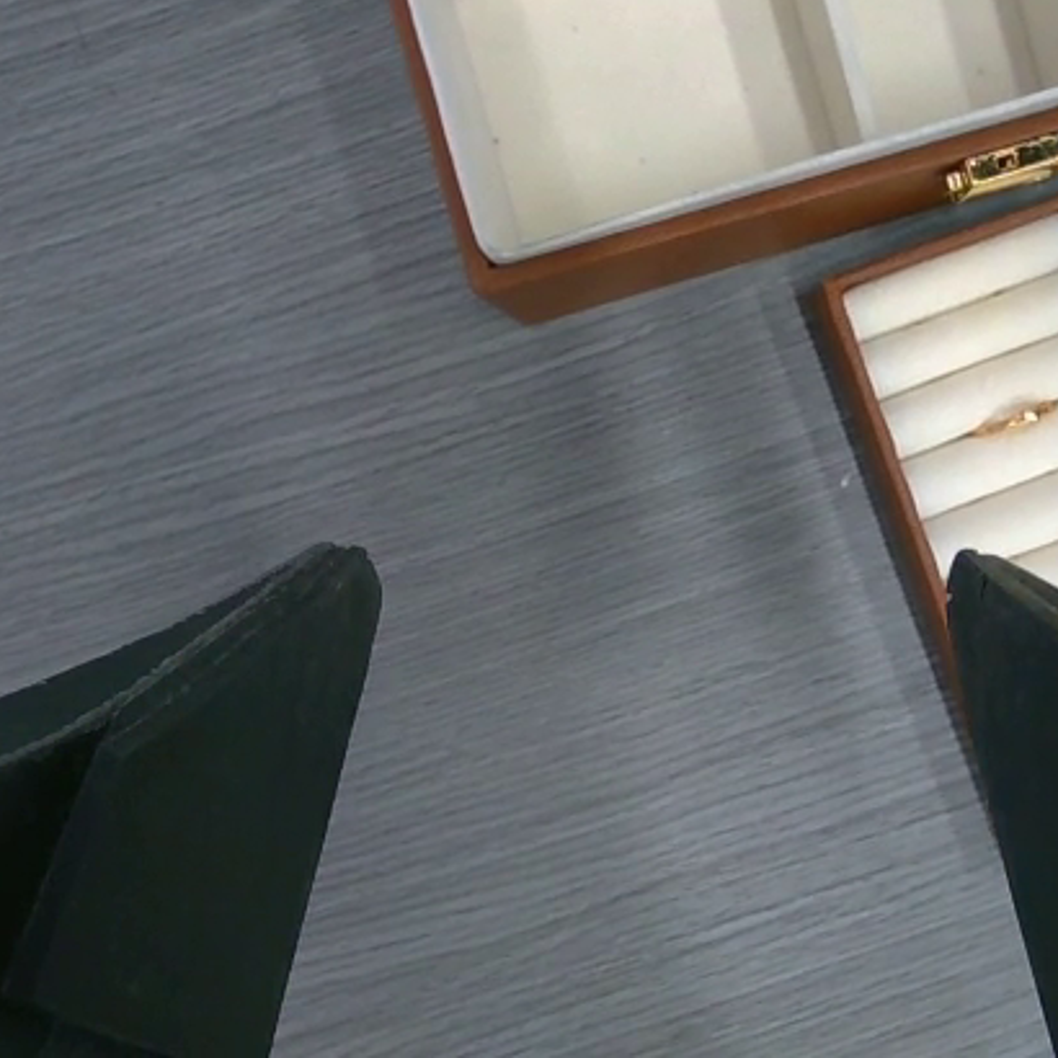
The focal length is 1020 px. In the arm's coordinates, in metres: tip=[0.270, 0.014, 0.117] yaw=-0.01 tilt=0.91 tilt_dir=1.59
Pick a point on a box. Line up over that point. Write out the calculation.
Box: pixel (716, 45)
Going straight down, the gripper lands at: (679, 530)
Error right in the image ~ 0.010 m
Error up in the image ~ 0.119 m
Image right, in the arm's axes = (cos(yaw), sin(yaw)) = (cos(-0.01), sin(-0.01)) = (1.000, -0.010)
Image up, in the arm's axes = (-sin(yaw), cos(yaw)) = (0.010, 1.000)
Move = error right * image right + error up * image up = 0.010 * (1.000, -0.010) + 0.119 * (0.010, 1.000) = (0.011, 0.119) m
New position = tip + move = (0.270, 0.014) + (0.011, 0.119) = (0.281, 0.133) m
Distance to move = sqrt(0.011**2 + 0.119**2) = 0.120 m
Lined up to begin with (within 0.02 m)? 0.120 >= 0.02, so no
